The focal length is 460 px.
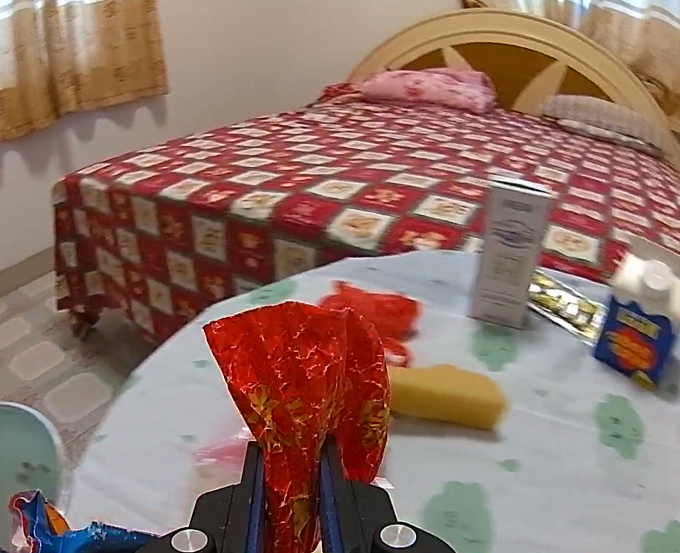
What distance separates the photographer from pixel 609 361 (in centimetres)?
35.5

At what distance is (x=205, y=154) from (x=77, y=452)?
823 mm

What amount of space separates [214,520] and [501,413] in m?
0.25

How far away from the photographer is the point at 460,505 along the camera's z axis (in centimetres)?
23.7

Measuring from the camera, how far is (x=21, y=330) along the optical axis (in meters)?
1.42

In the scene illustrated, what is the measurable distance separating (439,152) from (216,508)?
3.682 feet

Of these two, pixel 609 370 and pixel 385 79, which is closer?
pixel 609 370

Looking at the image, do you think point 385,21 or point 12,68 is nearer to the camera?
point 12,68

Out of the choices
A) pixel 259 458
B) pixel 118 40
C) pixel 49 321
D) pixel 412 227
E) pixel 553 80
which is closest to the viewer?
pixel 259 458

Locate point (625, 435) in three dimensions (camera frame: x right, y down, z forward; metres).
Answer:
(0.218, 0.108, 0.280)

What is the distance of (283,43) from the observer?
2772 mm

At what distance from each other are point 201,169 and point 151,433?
30.43 inches

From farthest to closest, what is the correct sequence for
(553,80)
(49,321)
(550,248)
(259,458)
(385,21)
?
(385,21)
(553,80)
(49,321)
(550,248)
(259,458)

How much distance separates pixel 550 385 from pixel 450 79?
6.616 ft

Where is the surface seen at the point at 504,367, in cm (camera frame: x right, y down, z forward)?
(13.6, 7.0, 35.3)

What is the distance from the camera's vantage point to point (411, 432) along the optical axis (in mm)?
291

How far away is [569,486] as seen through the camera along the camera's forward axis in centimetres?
24.5

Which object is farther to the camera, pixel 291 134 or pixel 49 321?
pixel 49 321

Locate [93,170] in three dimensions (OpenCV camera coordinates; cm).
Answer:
(-63.2, -29.8, 106.1)

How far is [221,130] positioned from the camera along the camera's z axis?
145.5 centimetres

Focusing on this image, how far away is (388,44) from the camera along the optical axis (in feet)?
7.90

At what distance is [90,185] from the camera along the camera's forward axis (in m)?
0.99

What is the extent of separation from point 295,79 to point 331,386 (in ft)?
10.04
